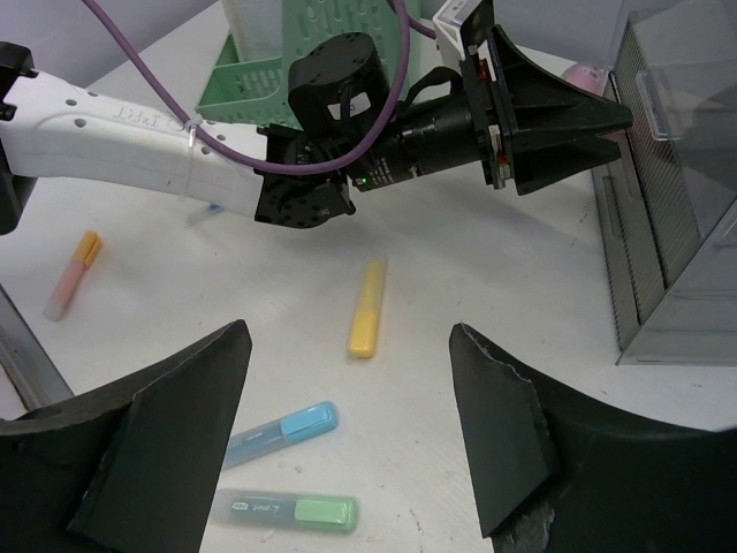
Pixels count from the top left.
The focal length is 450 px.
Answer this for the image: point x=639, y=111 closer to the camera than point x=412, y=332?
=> Yes.
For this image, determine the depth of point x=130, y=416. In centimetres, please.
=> Roughly 7.6cm.
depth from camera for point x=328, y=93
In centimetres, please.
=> 30.8cm.
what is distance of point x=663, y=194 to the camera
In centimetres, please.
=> Maybe 29.0cm.
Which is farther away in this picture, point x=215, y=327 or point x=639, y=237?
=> It's point x=215, y=327.
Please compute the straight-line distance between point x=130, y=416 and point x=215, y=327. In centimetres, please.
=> About 40.3cm, straight-line.
